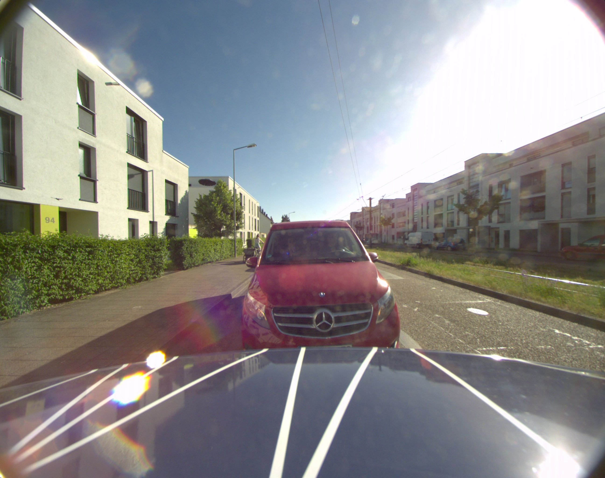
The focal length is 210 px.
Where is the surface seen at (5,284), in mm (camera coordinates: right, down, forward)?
(-5184, 750, 3698)

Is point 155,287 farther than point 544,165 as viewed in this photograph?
No

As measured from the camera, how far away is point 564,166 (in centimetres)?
2045

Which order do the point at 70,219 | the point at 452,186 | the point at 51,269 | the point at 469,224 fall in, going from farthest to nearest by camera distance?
the point at 452,186 → the point at 469,224 → the point at 70,219 → the point at 51,269

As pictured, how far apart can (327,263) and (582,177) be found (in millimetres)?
29604

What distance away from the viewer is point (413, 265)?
973 centimetres

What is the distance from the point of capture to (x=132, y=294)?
604 cm

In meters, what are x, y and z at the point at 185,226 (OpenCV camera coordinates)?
(-9.00, -1.18, 16.24)

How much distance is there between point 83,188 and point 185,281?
597 cm

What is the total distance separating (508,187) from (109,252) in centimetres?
3766

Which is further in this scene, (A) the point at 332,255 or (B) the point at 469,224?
(B) the point at 469,224

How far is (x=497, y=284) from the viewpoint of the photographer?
6.48 m

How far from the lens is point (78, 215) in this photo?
9153mm

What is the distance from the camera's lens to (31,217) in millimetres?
7075

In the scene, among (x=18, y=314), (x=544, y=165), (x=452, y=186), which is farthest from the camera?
(x=452, y=186)

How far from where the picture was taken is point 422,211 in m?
44.2

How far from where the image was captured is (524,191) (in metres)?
24.3

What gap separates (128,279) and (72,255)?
5.81ft

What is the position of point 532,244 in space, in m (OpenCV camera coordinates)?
(25.20, 0.33, 23.34)

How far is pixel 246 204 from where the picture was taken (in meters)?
34.3

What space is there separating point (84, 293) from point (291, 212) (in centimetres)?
5394

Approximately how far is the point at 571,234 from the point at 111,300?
33428 mm

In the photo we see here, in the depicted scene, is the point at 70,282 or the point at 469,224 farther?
the point at 469,224
